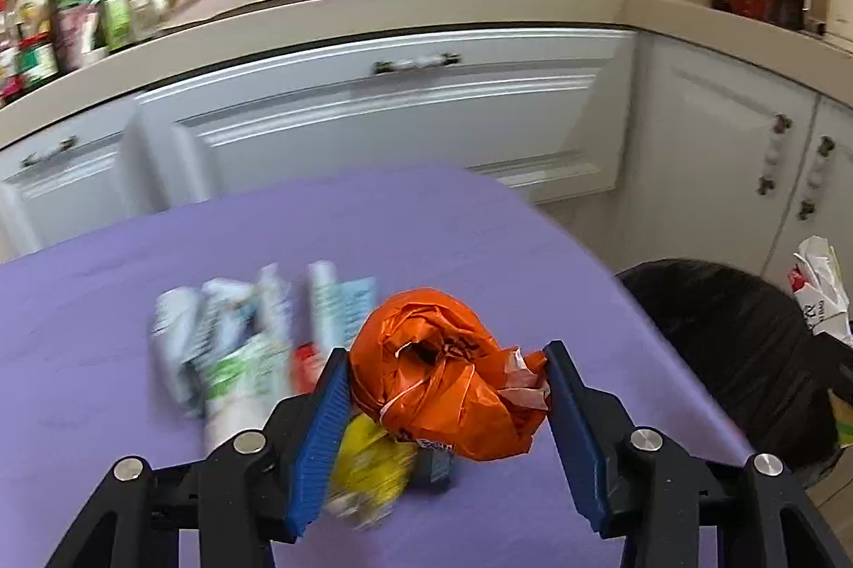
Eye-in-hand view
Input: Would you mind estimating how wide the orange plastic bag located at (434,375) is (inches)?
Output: Somewhere near 1.4 inches.
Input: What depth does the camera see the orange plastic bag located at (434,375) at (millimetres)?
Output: That's 105 millimetres.
